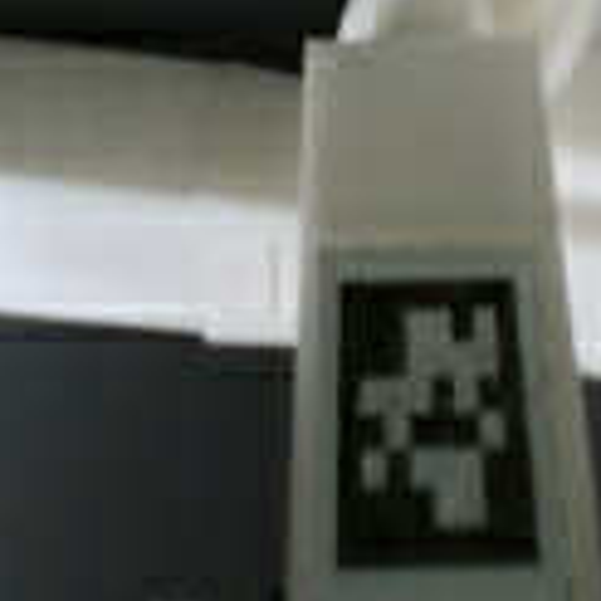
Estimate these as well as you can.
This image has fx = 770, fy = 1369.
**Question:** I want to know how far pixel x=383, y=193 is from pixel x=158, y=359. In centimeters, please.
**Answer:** Roughly 14 centimeters

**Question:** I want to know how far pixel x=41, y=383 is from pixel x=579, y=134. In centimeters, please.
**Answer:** Roughly 15 centimeters

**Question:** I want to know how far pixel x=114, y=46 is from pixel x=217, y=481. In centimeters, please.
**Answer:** Roughly 8 centimeters

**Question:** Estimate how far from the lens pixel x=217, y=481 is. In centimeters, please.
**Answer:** Roughly 23 centimeters

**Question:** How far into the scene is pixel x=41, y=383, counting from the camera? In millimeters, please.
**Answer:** Roughly 222 millimeters

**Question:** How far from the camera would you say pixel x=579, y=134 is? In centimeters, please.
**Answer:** Roughly 14 centimeters

